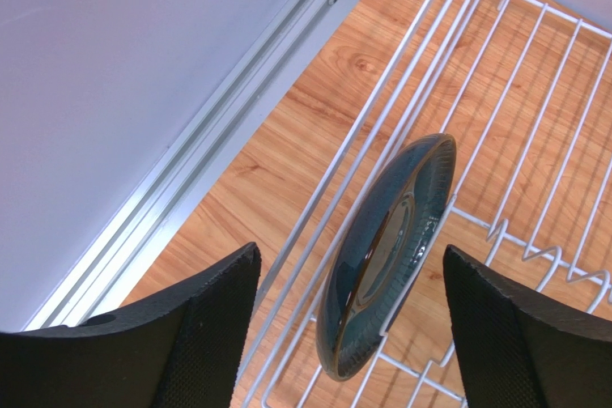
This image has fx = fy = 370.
Input: To avoid a collision with the teal plate at (416,202), should the gripper sidestep left or right?
Output: left
Input: Which side of the image would the dish rack at (580,200) move toward on its way to the teal plate at (416,202), the left or the right?
Output: left
Input: Would the gripper's fingertips stop short of the teal plate at (416,202) on a forward move of 2 cm?
Output: yes
